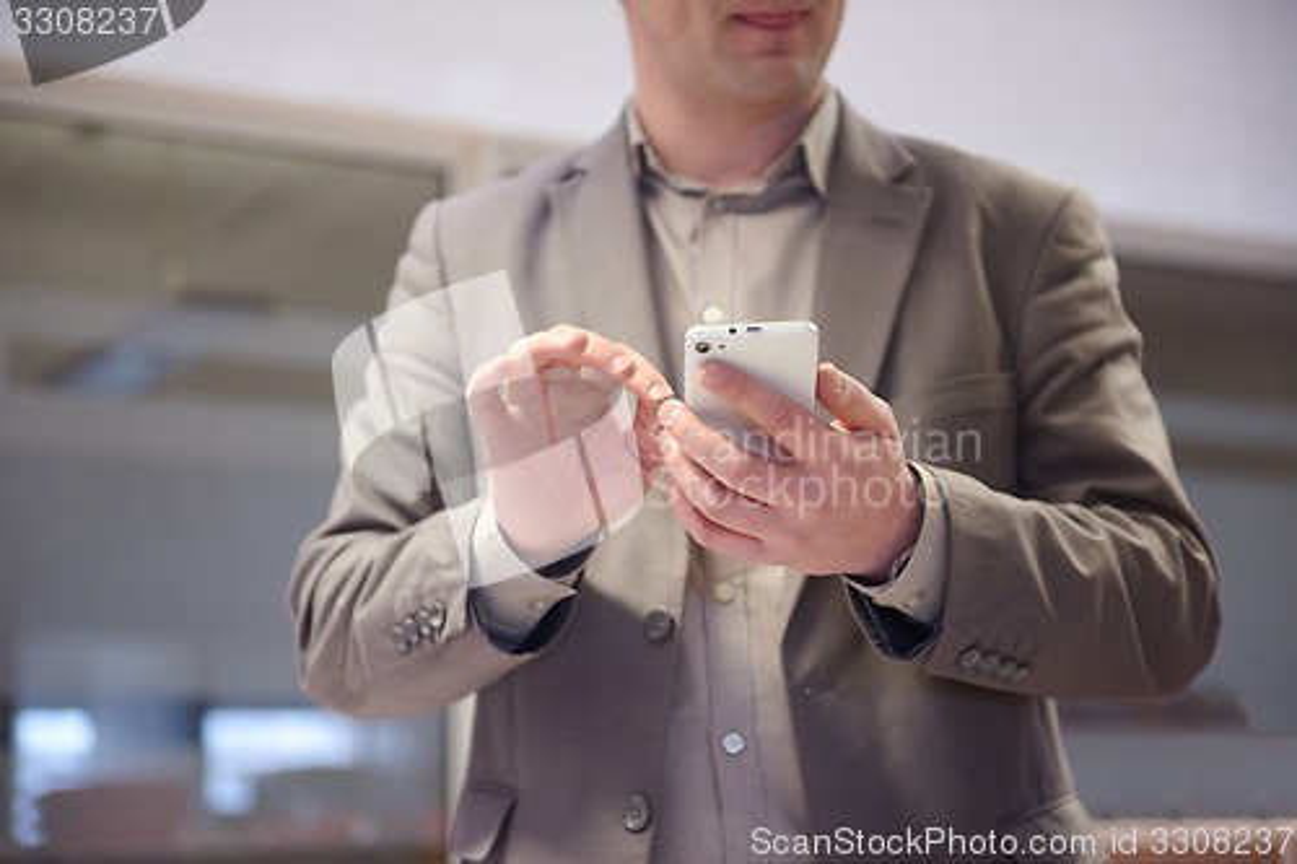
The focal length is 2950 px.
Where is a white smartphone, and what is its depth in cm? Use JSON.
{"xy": [761, 361], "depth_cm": 170.3}
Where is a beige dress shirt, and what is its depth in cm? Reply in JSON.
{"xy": [725, 592], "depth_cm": 185.7}
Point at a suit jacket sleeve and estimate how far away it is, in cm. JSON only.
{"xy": [403, 543], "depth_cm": 189.3}
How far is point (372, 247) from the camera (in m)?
2.18
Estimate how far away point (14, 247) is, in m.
2.18
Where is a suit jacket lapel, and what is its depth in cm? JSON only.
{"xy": [623, 320], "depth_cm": 189.3}
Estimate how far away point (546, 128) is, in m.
2.26
